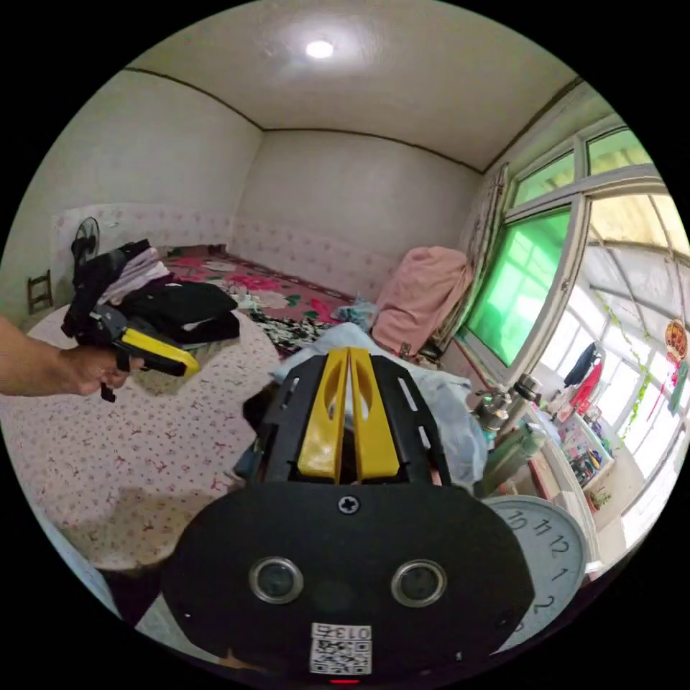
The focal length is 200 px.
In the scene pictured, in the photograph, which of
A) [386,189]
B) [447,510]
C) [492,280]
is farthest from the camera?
[386,189]

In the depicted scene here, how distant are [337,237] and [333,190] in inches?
23.22

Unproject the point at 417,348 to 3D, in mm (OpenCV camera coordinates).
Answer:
(576, -7, 1560)

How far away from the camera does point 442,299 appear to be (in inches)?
57.90

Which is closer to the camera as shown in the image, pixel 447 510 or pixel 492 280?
pixel 447 510

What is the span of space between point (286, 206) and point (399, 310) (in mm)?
1932

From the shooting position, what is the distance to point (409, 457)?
0.062 metres

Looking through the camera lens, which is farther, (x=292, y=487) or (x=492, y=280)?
(x=492, y=280)

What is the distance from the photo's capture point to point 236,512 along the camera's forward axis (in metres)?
0.039

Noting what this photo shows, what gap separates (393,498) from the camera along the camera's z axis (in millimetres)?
45

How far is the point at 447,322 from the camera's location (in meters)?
1.510

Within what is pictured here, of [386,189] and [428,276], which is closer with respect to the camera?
[428,276]

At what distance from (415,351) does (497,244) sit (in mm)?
1213

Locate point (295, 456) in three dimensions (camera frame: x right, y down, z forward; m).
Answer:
(-0.018, 0.037, 0.063)

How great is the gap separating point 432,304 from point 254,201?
2.613m

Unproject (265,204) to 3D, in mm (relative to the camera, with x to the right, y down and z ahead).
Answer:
(-1060, -1898, 2110)

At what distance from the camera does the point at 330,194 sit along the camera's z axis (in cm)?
192.8

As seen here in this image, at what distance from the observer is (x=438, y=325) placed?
151.9 centimetres

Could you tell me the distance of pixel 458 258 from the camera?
1.393m

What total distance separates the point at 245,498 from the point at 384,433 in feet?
0.170

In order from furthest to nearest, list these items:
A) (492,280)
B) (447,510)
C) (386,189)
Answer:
1. (386,189)
2. (492,280)
3. (447,510)

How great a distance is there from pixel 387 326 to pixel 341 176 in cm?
186.5

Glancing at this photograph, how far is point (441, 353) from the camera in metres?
1.550
